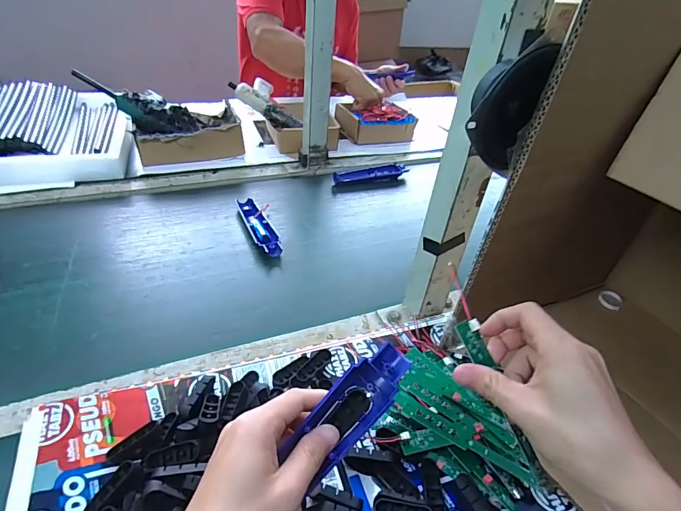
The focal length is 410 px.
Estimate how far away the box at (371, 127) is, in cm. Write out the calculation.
Edges: (335, 119), (418, 120)
Real span ~ 20.9 cm
Span in pixels = sqrt((418 - 335)**2 + (120 - 119)**2) = 83 px
Distance from the camera = focal length * real span / span in pixels = 410 * 20.9 / 83 = 103.2 cm
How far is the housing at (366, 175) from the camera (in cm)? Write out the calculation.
Edges: (333, 181), (407, 169)
Real span ~ 16.2 cm
Span in pixels = sqrt((407 - 333)**2 + (181 - 169)**2) = 75 px
Distance from the camera = focal length * real span / span in pixels = 410 * 16.2 / 75 = 88.6 cm
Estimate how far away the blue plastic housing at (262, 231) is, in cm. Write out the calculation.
Edges: (248, 198), (276, 257)
Real span ~ 11.0 cm
Span in pixels = sqrt((276 - 248)**2 + (257 - 198)**2) = 65 px
Distance from the camera = focal length * real span / span in pixels = 410 * 11.0 / 65 = 69.4 cm
